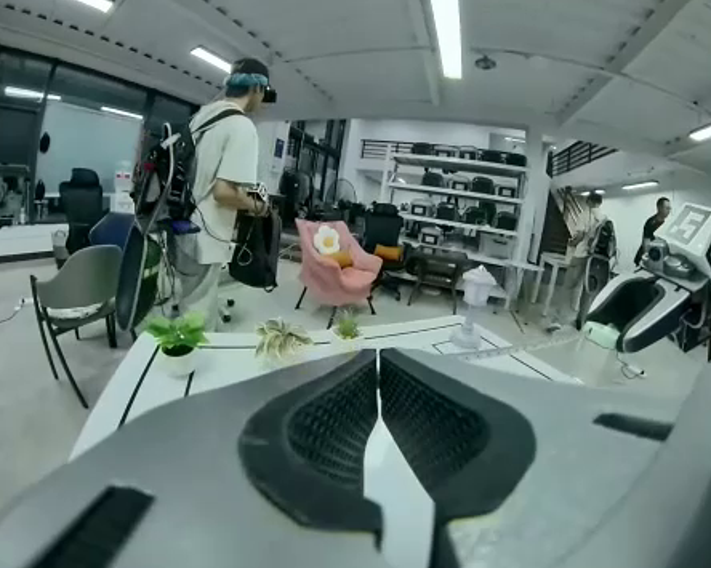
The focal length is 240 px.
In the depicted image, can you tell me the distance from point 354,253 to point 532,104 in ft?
10.953

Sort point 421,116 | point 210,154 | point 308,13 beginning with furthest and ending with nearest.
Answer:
point 421,116 → point 308,13 → point 210,154

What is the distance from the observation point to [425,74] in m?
2.281

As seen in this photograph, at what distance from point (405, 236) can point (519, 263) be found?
5.538 ft

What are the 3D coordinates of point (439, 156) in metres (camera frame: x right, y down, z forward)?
(1.220, -1.829, 3.034)

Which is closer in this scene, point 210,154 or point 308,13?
point 210,154

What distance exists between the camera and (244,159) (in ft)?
2.634

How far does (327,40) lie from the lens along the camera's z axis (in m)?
1.875

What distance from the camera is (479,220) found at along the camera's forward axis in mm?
3002

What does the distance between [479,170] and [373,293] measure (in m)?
2.343

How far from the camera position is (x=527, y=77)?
1.766 metres

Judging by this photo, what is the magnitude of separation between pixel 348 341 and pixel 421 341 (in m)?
0.200

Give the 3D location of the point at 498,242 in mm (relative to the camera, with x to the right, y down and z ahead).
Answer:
(2001, -520, 3015)

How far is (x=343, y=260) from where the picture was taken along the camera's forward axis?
238.7 cm

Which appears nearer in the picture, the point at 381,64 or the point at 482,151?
the point at 381,64

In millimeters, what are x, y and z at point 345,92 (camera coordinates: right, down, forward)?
(-226, -3098, 3157)

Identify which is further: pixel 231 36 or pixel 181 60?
pixel 181 60

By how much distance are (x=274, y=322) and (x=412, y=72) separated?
135.65 inches

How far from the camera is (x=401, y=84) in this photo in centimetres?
263.8

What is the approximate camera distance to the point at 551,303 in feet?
10.741

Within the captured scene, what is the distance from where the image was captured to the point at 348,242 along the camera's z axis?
250.7 cm

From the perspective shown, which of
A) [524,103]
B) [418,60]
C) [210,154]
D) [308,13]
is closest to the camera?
[210,154]

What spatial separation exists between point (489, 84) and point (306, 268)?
3.210m
